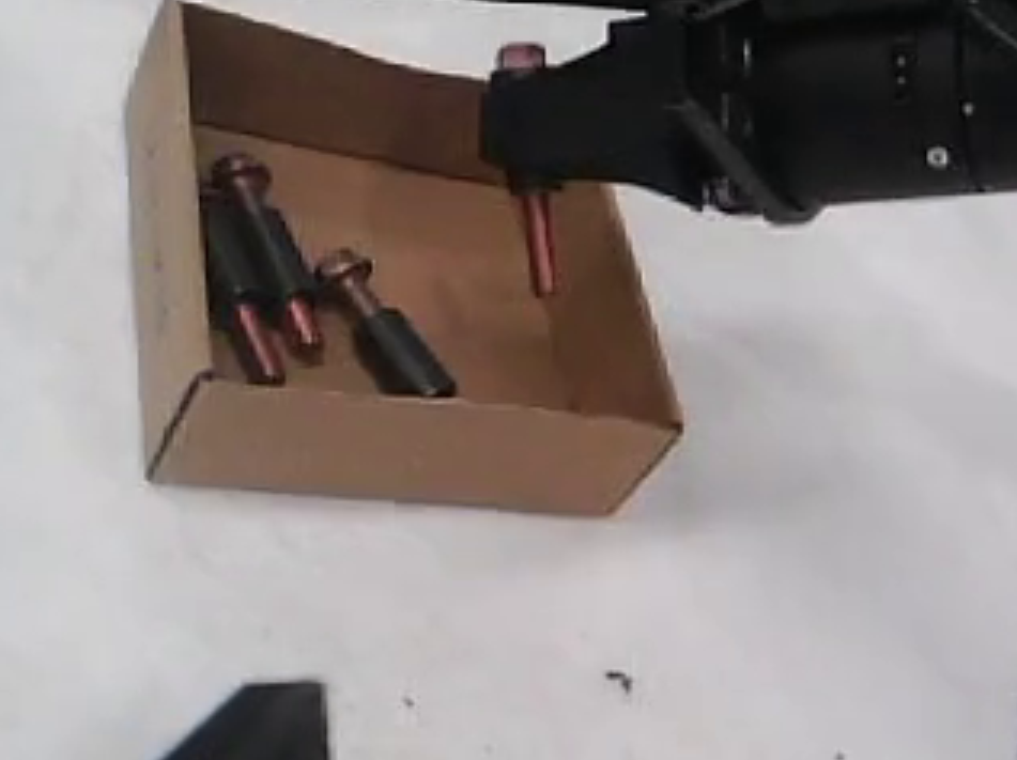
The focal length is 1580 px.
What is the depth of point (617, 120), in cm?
41.6
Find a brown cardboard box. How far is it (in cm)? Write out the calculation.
Pixel: (563, 418)
Endpoints: (131, 240), (637, 280)
Apparent span = sqrt((637 - 131)**2 + (280 - 240)**2) = 508 px
Actual span ~ 15.5 cm
Depth = focal length * actual span / apparent span = 1580 * 15.5 / 508 = 48.2 cm
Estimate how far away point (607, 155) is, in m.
0.423
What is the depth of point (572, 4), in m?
0.717
